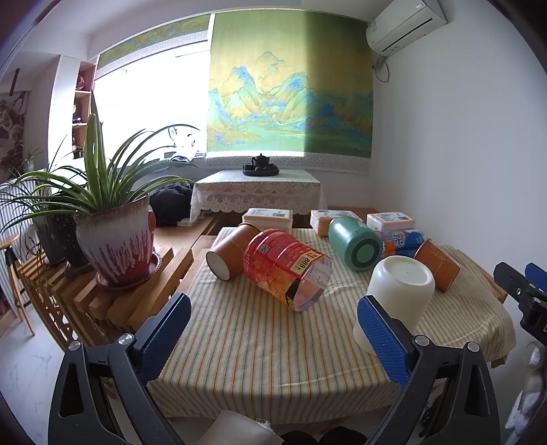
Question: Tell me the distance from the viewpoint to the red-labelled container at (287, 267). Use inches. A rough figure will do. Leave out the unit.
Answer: 9

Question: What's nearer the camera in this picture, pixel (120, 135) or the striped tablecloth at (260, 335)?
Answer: striped tablecloth at (260, 335)

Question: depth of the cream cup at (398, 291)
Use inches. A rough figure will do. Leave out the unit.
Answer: 6

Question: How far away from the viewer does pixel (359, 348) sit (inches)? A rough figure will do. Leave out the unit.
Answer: 8

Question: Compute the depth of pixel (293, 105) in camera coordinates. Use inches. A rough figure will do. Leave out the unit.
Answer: 60

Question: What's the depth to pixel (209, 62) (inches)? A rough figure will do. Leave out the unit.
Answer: 53

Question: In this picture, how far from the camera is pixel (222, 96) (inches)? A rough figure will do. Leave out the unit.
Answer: 58

